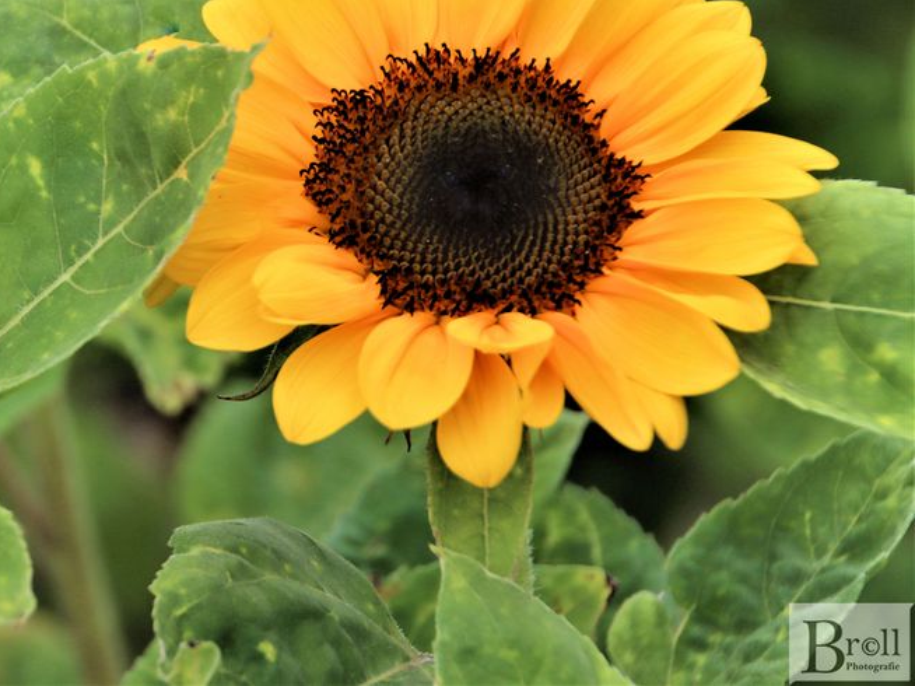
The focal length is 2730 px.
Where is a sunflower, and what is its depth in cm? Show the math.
Location: (484, 175)
Endpoints: (204, 18), (814, 259)
Apparent span = √((814 − 204)² + (259 − 18)²) = 656 px
Physical span ≈ 12.8 cm
Depth = focal length × physical span / apparent span = 2730 × 12.8 / 656 = 53.3 cm
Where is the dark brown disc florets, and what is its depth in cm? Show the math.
Location: (470, 182)
Endpoints: (314, 140), (630, 221)
Apparent span = √((630 − 314)² + (221 − 140)²) = 326 px
Physical span ≈ 6.6 cm
Depth = focal length × physical span / apparent span = 2730 × 6.6 / 326 = 55.3 cm
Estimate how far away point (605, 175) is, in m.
0.546
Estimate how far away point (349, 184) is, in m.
0.548
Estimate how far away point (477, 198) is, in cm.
54.8
